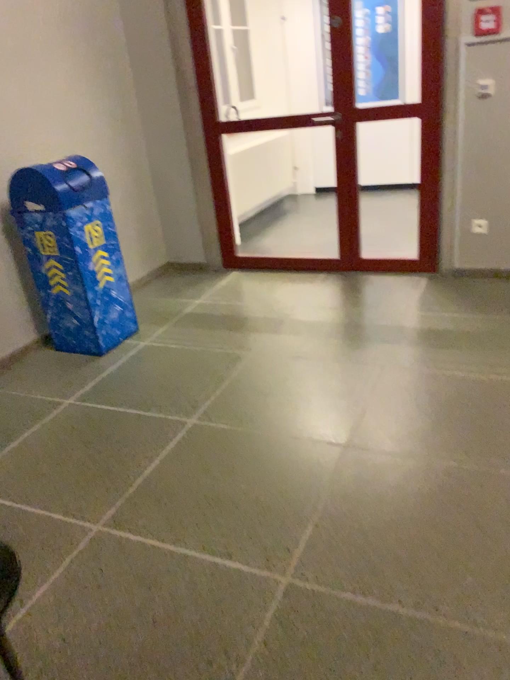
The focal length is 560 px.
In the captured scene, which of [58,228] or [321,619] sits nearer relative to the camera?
[321,619]

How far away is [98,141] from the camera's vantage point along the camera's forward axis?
12.7ft

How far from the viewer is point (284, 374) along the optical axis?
2.87 m

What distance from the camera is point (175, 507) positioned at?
2.05 meters

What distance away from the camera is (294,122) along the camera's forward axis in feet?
12.9

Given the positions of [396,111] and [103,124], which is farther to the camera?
[103,124]

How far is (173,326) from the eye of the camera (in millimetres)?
3594

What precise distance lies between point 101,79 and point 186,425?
262 centimetres

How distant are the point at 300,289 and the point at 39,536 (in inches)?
100

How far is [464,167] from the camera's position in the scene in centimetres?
348

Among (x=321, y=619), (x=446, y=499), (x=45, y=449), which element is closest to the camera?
(x=321, y=619)

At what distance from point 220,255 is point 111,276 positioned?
1.24 meters

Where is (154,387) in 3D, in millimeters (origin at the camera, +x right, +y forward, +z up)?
(-508, 2875, -282)

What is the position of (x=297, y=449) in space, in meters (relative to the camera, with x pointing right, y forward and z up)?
(0.18, 2.28, -0.47)

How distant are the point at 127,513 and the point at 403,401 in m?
1.27

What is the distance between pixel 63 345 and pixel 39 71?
1.64 metres

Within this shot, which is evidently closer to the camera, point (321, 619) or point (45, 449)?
point (321, 619)

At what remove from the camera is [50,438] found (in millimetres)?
2549

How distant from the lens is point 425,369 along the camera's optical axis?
9.09ft

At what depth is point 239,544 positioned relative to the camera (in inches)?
72.9

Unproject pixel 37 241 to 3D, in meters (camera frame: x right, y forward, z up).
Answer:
(-1.20, 3.13, 0.50)

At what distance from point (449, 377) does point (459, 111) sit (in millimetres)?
1680

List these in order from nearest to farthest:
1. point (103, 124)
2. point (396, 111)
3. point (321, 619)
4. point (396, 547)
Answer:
point (321, 619) → point (396, 547) → point (396, 111) → point (103, 124)
